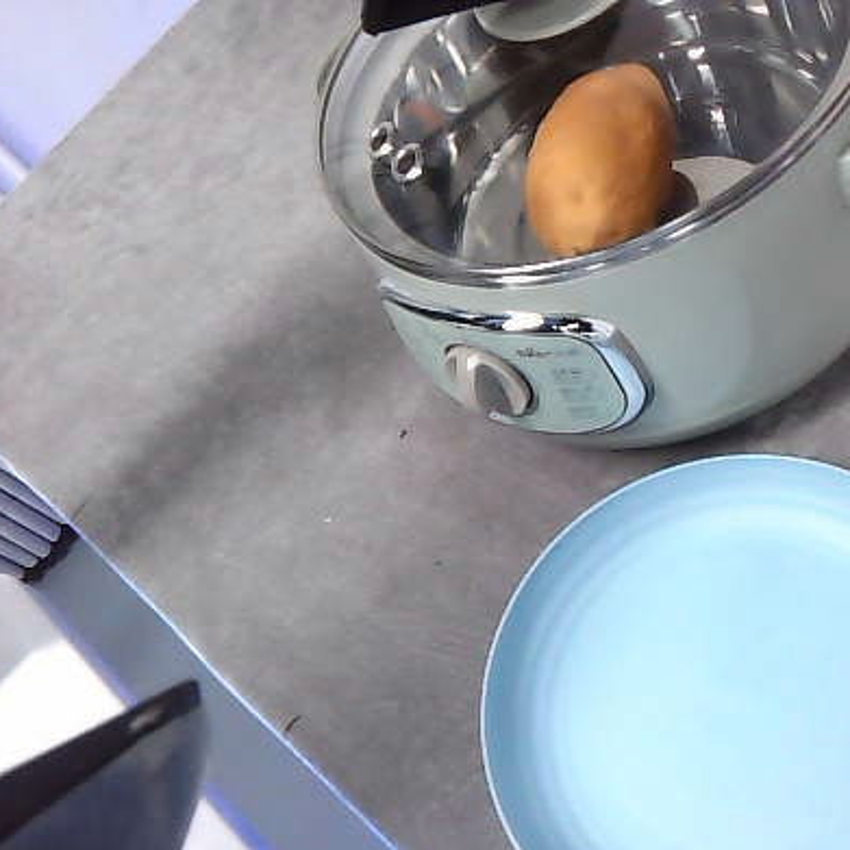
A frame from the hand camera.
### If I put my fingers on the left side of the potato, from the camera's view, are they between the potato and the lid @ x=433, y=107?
Yes.

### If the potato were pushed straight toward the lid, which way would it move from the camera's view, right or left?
Left.

